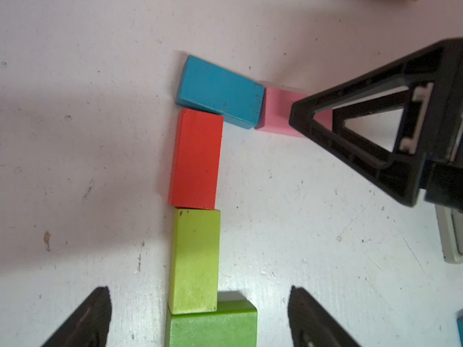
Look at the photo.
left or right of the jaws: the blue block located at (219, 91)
I'm going with right.

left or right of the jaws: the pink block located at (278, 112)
I'm going with right.

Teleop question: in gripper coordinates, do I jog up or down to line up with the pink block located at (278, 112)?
In gripper coordinates, pointing straight at the pink block located at (278, 112) requires the gripper to move up.

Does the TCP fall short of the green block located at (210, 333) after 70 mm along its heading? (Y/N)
N

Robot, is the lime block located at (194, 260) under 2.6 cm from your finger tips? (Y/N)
N

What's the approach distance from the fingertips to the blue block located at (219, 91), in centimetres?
Still 10.8 cm.

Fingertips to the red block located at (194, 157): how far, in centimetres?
Around 8.3 cm, I'd say.

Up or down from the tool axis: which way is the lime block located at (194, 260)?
Move down.

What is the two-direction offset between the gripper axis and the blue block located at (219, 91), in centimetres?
It's 1.5 cm right and 5.1 cm up in the gripper's frame.

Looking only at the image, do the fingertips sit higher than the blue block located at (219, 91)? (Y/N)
N.

